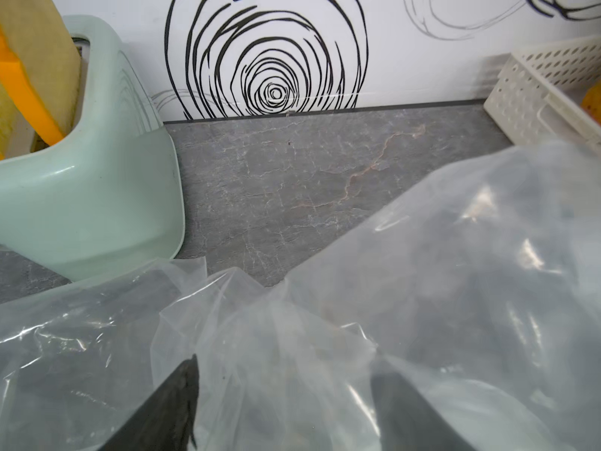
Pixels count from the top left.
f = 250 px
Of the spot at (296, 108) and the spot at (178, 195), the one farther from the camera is the spot at (296, 108).
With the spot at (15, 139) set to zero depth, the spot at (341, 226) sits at 16 centimetres.
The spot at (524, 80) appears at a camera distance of 37 centimetres.
